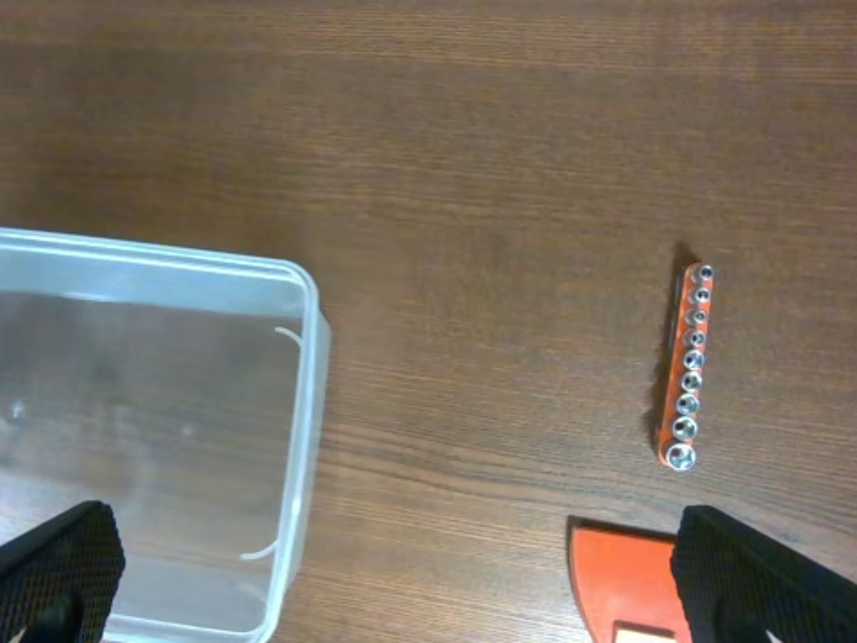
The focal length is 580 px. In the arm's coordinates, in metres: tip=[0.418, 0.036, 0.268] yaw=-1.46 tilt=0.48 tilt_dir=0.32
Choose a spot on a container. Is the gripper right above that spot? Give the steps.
Container: pixel (65, 368)
Spot straight below the gripper: (440, 390)
Error right in the image ~ -0.262 m
Error up in the image ~ 0.011 m
Image right, in the arm's axes = (cos(yaw), sin(yaw)) = (cos(-1.46), sin(-1.46)) = (0.111, -0.994)
Image up, in the arm's axes = (-sin(yaw), cos(yaw)) = (0.994, 0.111)
Move = error right * image right + error up * image up = -0.262 * (0.111, -0.994) + 0.011 * (0.994, 0.111) = (-0.018, 0.262) m
Goal = tip + move = (0.418, 0.036) + (-0.018, 0.262) = (0.400, 0.298) m
Distance to move = sqrt((-0.018)**2 + 0.262**2) = 0.263 m
Lined up (within 0.02 m)? 0.263 >= 0.02, so no
